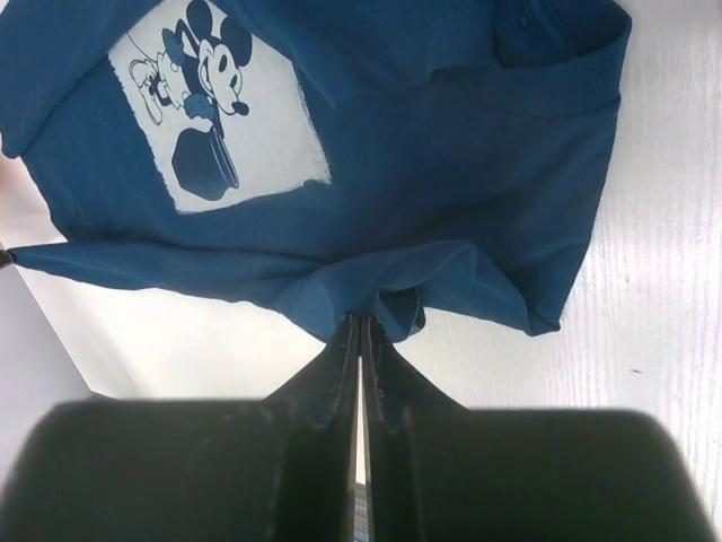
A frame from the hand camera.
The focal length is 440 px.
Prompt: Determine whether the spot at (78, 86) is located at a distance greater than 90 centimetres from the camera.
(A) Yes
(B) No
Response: (B)

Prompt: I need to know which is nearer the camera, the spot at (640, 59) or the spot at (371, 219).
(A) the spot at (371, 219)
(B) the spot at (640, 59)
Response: (B)

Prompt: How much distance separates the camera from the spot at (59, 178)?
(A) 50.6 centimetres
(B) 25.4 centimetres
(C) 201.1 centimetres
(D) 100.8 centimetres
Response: (A)

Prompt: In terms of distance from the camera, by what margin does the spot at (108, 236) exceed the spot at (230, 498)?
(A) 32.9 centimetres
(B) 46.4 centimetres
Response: (B)

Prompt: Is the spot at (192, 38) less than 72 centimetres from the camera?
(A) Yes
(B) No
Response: (A)

